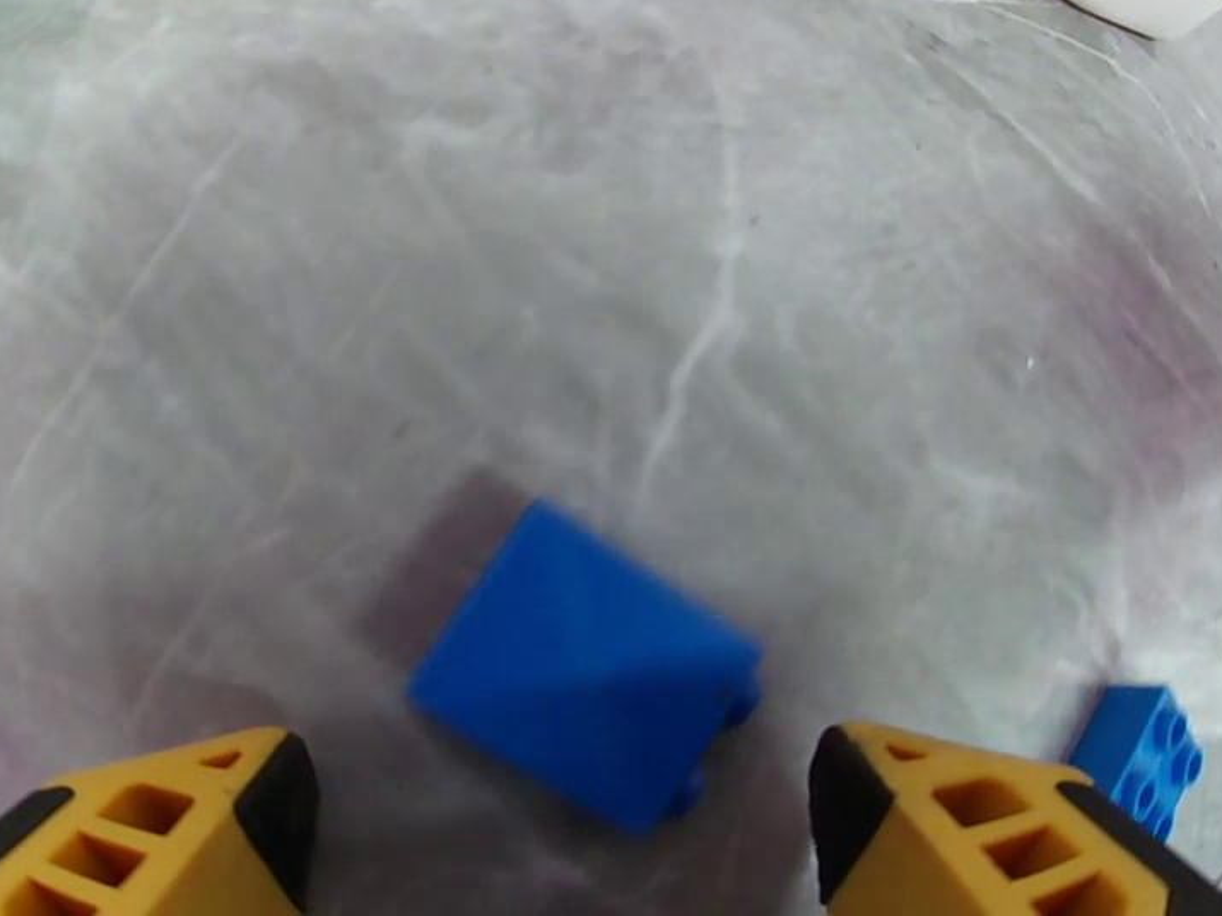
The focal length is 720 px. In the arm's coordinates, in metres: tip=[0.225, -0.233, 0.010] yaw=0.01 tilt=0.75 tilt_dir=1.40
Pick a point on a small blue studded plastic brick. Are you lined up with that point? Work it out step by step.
Small blue studded plastic brick: pixel (590, 675)
Going straight down, the gripper lands at: (586, 764)
Gap right in the picture ≈ -0.001 m
Gap up in the picture ≈ 0.013 m
Picture right, in the arm's axes = (cos(yaw), sin(yaw)) = (cos(0.01), sin(0.01)) = (1.000, 0.010)
Picture up, in the arm's axes = (-sin(yaw), cos(yaw)) = (-0.010, 1.000)
Move = gap right × picture right + gap up × picture up = -0.001 × (1.000, 0.010) + 0.013 × (-0.010, 1.000) = (-0.001, 0.013) m
Target = tip + move = (0.225, -0.233) + (-0.001, 0.013) = (0.224, -0.220) m
Length of the move = √((-0.001)² + 0.013²) = 0.013 m
Lined up (within 0.02 m)? 0.013 < 0.02, so yes
